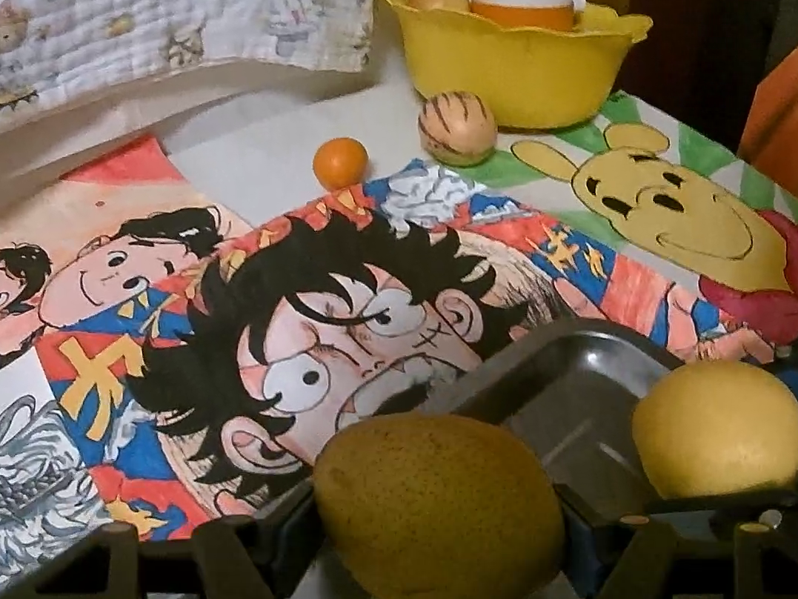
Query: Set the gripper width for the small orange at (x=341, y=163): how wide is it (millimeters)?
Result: 35 mm.
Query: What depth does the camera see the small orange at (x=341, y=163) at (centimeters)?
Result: 31.7 cm.
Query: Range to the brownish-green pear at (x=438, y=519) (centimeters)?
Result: 11.3 cm.
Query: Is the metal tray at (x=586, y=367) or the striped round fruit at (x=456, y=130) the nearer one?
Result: The metal tray.
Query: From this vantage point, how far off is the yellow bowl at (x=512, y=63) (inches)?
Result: 13.4 in.
